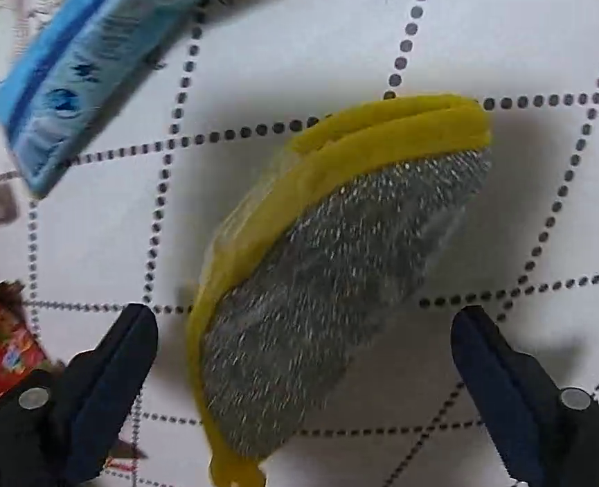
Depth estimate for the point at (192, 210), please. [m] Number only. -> 0.123
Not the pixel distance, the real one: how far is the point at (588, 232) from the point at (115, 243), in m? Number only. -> 0.148
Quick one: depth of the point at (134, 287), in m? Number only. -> 0.140
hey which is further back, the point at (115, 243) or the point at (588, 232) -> point at (115, 243)
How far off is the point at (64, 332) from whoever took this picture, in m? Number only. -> 0.158
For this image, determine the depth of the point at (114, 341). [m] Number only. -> 0.094
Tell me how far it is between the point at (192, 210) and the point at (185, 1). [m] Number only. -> 0.060
